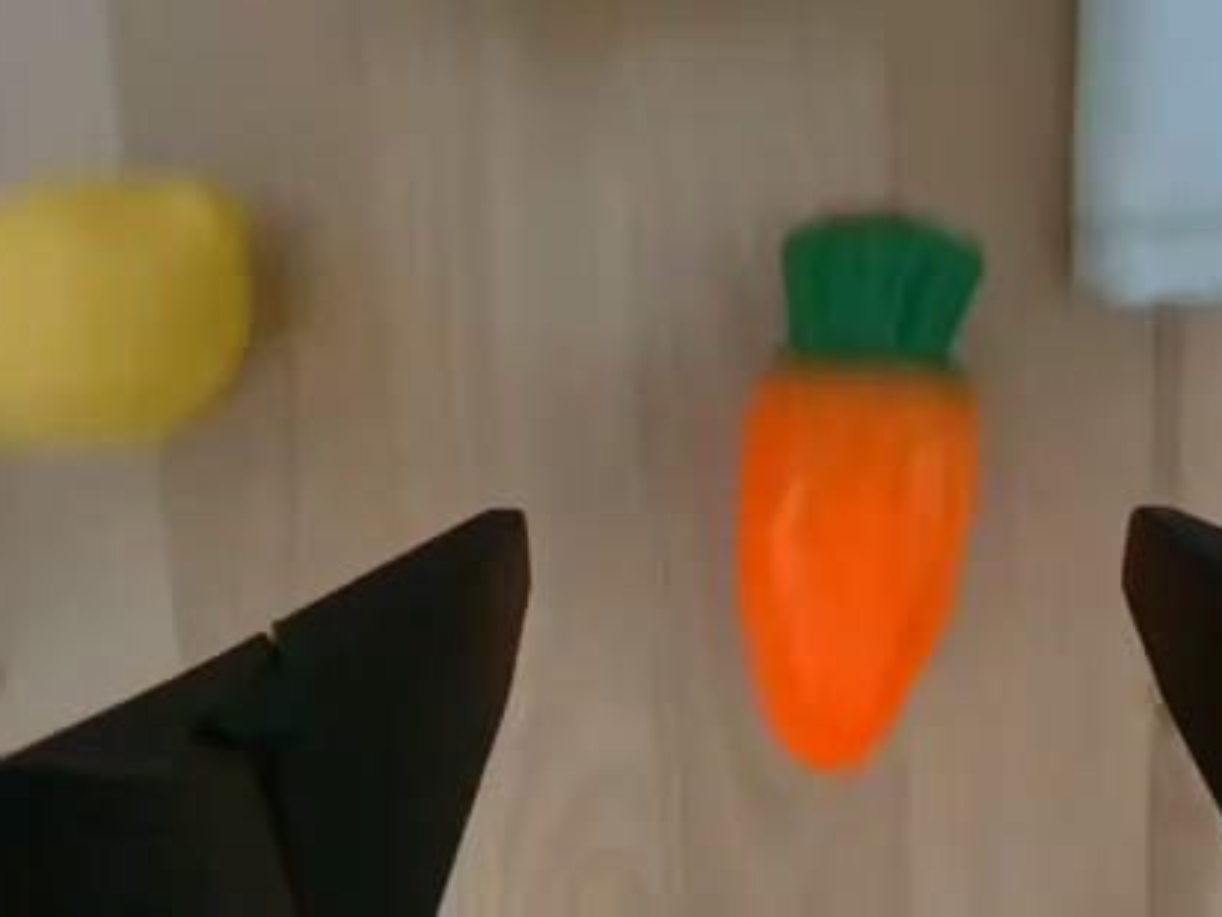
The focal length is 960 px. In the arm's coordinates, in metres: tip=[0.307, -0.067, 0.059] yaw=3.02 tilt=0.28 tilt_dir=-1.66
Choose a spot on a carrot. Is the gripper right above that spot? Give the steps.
Carrot: pixel (864, 425)
Going straight down, the gripper lands at: (820, 504)
Offset right in the picture ≈ 0.007 m
Offset up in the picture ≈ 0.012 m
Picture right, in the arm's axes = (cos(yaw), sin(yaw)) = (cos(3.02), sin(3.02)) = (-0.993, 0.121)
Picture up, in the arm's axes = (-sin(yaw), cos(yaw)) = (-0.121, -0.993)
Move = offset right × picture right + offset up × picture up = 0.007 × (-0.993, 0.121) + 0.012 × (-0.121, -0.993) = (-0.008, -0.011) m
Target = tip + move = (0.307, -0.067) + (-0.008, -0.011) = (0.299, -0.078) m
Length of the move = √((-0.008)² + (-0.011)²) = 0.014 m
Lined up (within 0.02 m)? 0.014 < 0.02, so yes
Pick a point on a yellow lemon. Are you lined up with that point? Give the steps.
Yellow lemon: pixel (84, 313)
Going straight down, the gripper lands at: (820, 504)
Offset right in the picture ≈ -0.109 m
Offset up in the picture ≈ 0.029 m
Picture right, in the arm's axes = (cos(yaw), sin(yaw)) = (cos(3.02), sin(3.02)) = (-0.993, 0.121)
Picture up, in the arm's axes = (-sin(yaw), cos(yaw)) = (-0.121, -0.993)
Move = offset right × picture right + offset up × picture up = -0.109 × (-0.993, 0.121) + 0.029 × (-0.121, -0.993) = (0.105, -0.042) m
Target = tip + move = (0.307, -0.067) + (0.105, -0.042) = (0.412, -0.109) m
Length of the move = √(0.105² + (-0.042)²) = 0.113 m
Lined up (within 0.02 m)? 0.113 ≥ 0.02, so no
